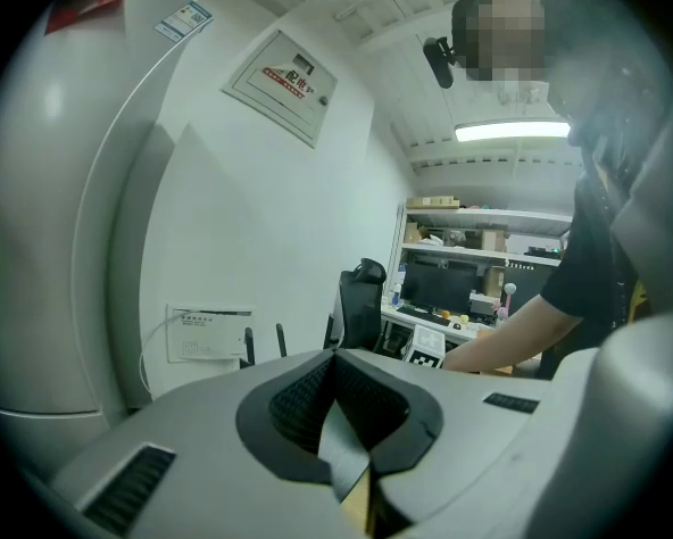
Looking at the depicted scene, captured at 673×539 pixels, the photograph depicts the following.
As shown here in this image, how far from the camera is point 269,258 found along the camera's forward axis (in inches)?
26.68

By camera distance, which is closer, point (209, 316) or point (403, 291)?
point (209, 316)

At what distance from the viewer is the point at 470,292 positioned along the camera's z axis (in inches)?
48.85

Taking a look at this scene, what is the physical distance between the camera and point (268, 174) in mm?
599

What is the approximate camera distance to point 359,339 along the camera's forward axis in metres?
1.118

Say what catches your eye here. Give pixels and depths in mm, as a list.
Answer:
- wall box (210,336): 527 mm

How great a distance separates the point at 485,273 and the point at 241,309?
221.9cm

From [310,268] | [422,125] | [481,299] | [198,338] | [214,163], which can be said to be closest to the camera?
[214,163]

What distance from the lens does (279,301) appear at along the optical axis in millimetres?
745

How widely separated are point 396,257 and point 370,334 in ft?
3.560

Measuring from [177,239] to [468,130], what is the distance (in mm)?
2150

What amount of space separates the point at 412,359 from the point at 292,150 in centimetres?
84.9

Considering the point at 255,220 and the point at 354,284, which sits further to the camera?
the point at 354,284

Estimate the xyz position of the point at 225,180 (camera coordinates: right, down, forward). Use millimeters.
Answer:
(-386, -308, 490)

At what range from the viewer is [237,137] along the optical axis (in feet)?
1.544

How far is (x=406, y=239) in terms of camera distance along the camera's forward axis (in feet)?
6.386

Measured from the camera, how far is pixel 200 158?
40.9 cm

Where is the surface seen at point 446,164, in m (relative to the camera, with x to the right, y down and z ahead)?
(1.740, -1.650, 2.159)
